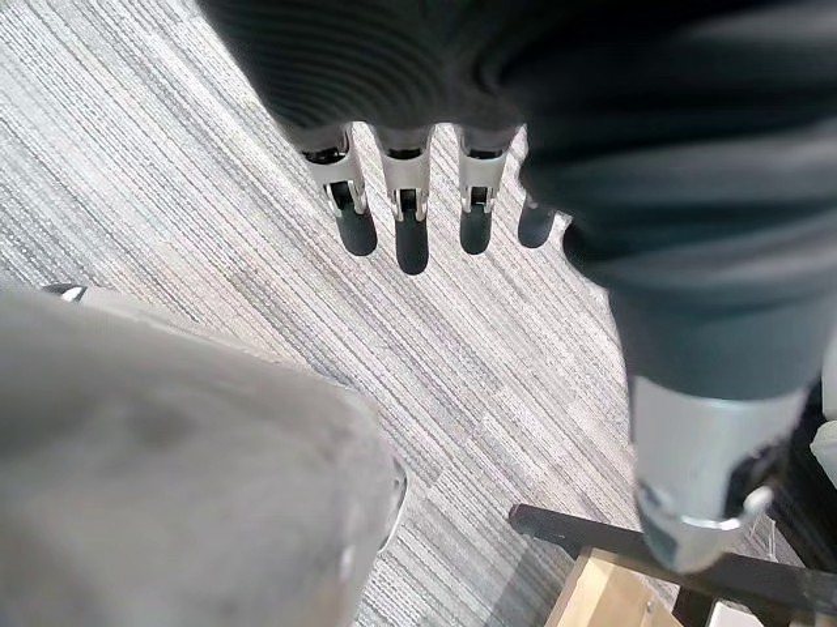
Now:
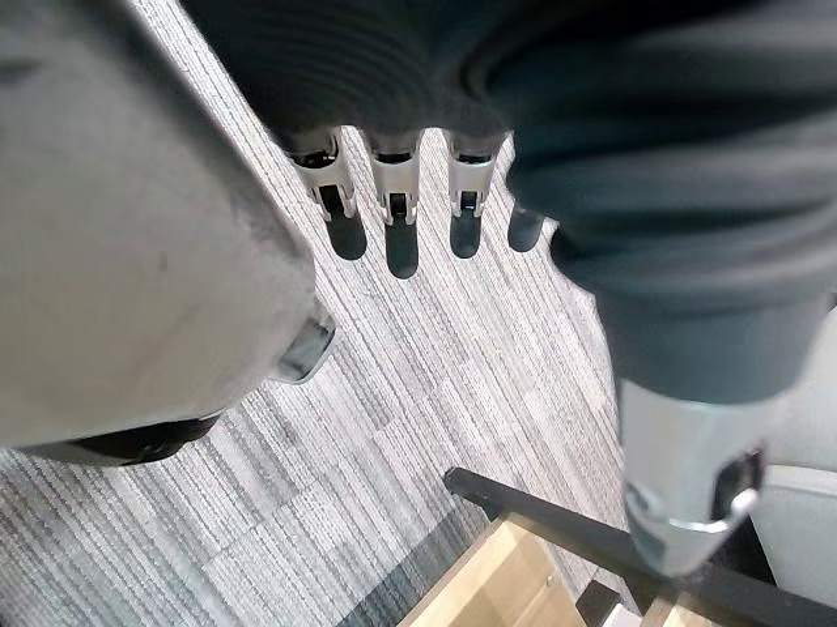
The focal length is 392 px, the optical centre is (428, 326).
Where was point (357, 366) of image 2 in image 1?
[392, 424]
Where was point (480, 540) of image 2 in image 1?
[571, 583]
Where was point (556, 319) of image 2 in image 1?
[579, 320]
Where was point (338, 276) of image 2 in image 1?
[351, 336]
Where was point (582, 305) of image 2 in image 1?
[601, 299]
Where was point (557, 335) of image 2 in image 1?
[585, 336]
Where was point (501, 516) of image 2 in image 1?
[583, 553]
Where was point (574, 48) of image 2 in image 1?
on the gripper
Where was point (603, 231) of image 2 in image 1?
on the gripper
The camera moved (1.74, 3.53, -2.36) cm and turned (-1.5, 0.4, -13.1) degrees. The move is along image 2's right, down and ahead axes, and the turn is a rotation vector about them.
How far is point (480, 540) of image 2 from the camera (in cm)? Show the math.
Match in image 1: (571, 583)
Lens distortion: small
Without the rotation = (571, 583) rotated by (1.5, -0.4, 13.1) degrees = (506, 593)
Disparity in y = 593 − 540 = 53 px
Pixels from centre = 593 − 326 = 267 px
Depth = (focal length × move down − pixels from centre × move ahead) / disparity = (392 × 3.53 − 267 × (-2.36)) / 53 = (1383.76 − (-630.12)) / 53 = 2013.88 / 53 = 38.0 cm
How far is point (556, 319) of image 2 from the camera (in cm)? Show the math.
Match in image 1: (579, 320)
Lens distortion: small
Without the rotation = (579, 320) rotated by (1.5, -0.4, 13.1) degrees = (574, 344)
Disparity in y = 344 − 319 = 25 px
Pixels from centre = 344 − 326 = 18 px
Depth = (focal length × move down − pixels from centre × move ahead) / disparity = (392 × 3.53 − 18 × (-2.36)) / 25 = (1383.76 − (-42.48)) / 25 = 1426.24 / 25 = 57.0 cm
